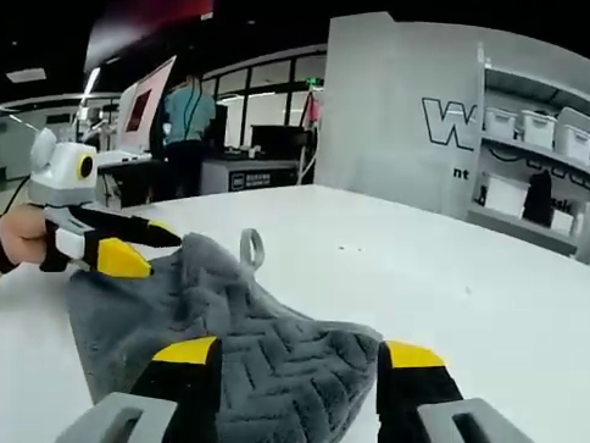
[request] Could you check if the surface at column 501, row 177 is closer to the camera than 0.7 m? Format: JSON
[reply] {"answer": false}
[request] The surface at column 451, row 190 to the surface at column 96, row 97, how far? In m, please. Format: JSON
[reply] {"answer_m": 6.10}
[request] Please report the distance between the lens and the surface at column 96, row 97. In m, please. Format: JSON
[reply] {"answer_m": 3.56}
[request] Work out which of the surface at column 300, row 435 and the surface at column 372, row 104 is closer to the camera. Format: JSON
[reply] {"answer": "surface at column 300, row 435"}
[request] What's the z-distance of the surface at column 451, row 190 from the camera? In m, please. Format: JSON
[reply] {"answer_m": 2.29}
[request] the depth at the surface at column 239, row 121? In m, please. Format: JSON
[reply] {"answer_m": 4.36}
